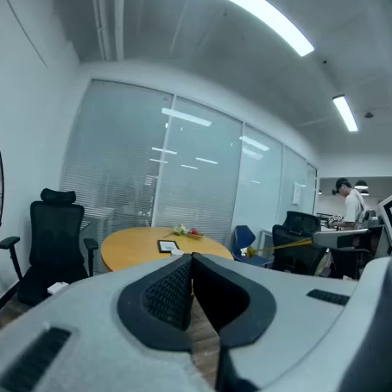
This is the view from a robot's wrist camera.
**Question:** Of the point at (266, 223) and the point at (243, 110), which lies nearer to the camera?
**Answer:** the point at (243, 110)

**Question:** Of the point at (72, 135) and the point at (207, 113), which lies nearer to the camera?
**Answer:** the point at (72, 135)

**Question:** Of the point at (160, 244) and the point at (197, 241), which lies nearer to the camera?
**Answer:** the point at (160, 244)

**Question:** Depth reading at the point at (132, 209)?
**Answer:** around 1.33 m

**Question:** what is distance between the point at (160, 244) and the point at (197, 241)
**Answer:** around 0.37 m

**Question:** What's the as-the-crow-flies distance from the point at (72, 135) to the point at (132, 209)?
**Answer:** around 1.10 m

